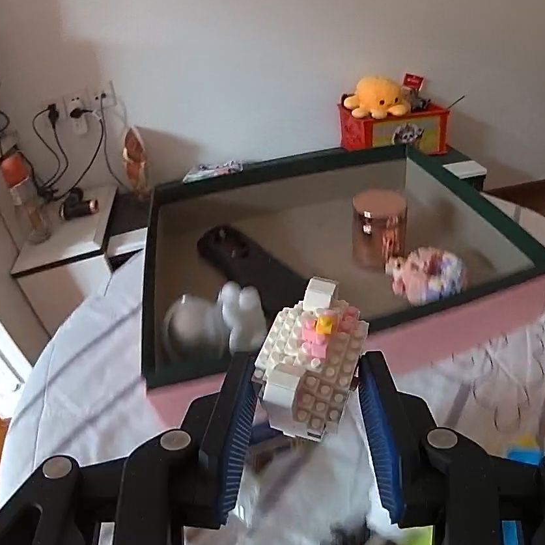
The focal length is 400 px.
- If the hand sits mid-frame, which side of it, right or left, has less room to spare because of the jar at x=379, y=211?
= right
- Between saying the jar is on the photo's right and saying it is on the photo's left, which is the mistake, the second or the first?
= the second
